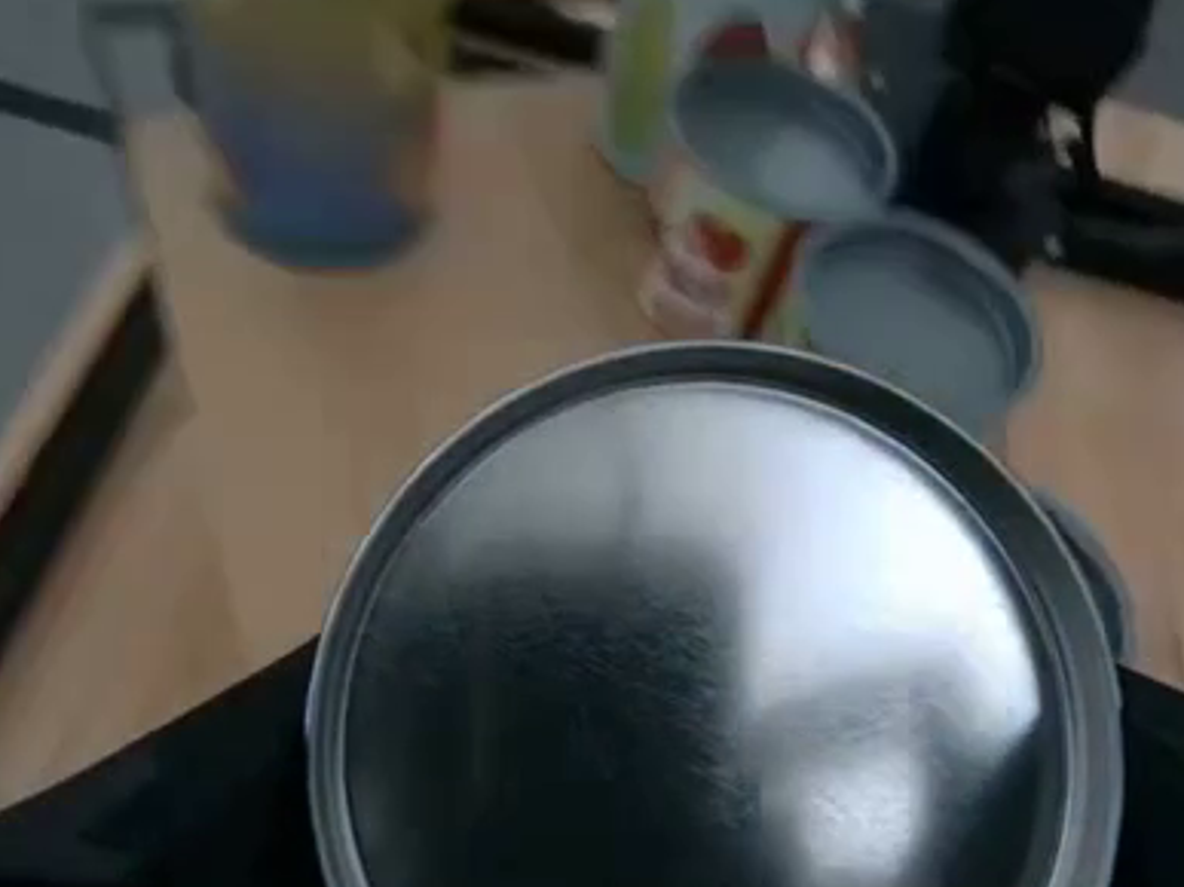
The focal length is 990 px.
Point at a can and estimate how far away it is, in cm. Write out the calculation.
Pixel: (904, 304)
Endpoints: (800, 254), (1035, 366)
Size in the image = √((1035 − 800)² + (366 − 254)²) = 260 px
Physical size ≈ 6.3 cm
Distance = focal length × physical size ÷ size in the image = 990 × 6.3 ÷ 260 = 24.0 cm
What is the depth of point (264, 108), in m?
0.234
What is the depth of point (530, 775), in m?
0.085
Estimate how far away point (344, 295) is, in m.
0.280
